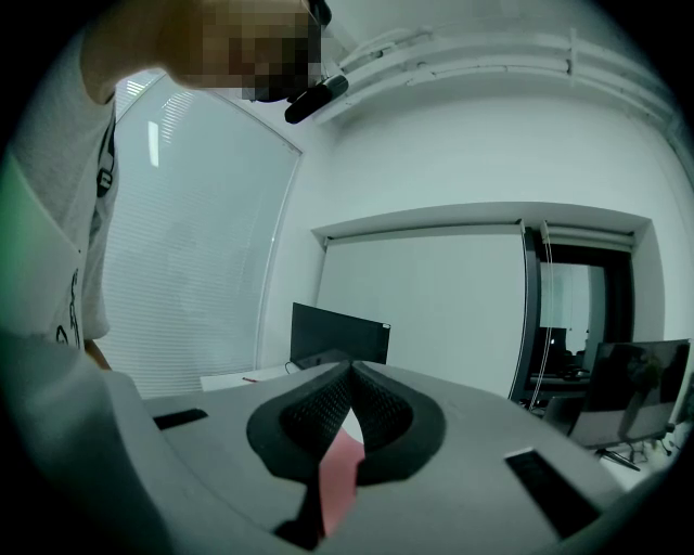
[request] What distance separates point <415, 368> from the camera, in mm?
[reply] Point <415, 368> sits about 799 mm away.
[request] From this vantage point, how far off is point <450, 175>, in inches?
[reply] It's about 28.7 in away.
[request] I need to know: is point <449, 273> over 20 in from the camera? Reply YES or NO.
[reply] YES
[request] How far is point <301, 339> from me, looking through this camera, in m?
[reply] 0.889 m or so.
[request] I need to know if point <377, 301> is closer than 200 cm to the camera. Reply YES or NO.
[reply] YES
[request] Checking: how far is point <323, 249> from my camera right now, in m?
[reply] It's roughly 1.426 m from the lens.
